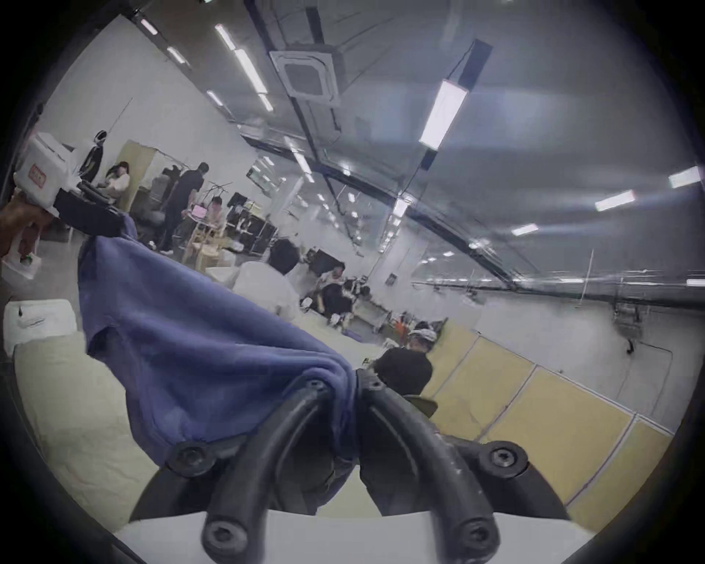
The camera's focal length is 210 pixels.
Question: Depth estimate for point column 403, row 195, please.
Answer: That's 6.37 m.

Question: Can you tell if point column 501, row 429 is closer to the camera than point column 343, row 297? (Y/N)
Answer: Y

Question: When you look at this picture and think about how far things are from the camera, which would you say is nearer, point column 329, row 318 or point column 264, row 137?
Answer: Should be point column 329, row 318.

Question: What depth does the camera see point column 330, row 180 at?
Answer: Looks like 7.07 m.

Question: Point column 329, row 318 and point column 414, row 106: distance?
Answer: Around 4.83 m, point to point.

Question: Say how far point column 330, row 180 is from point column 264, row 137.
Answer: Looks like 3.13 m.

